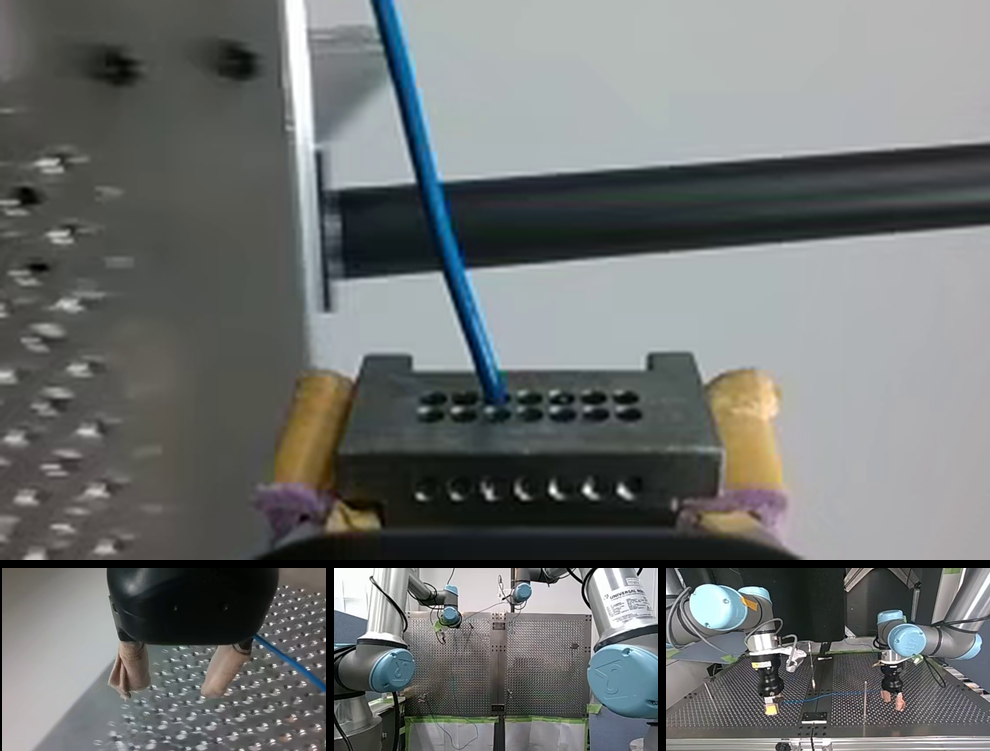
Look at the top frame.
In this image, the depth of the black rod at 825,195 is roughly 0.359 meters.
The depth of point 379,108 is 0.329 meters.
The camera sees point 857,22 at a depth of 0.347 meters.
Between point 177,103 and point 576,110, the object deeper in the scene is point 576,110.
Point 541,125 sits 0.343 meters from the camera.
Measured from the camera, the closer of point 36,227 and point 509,335 is point 36,227.
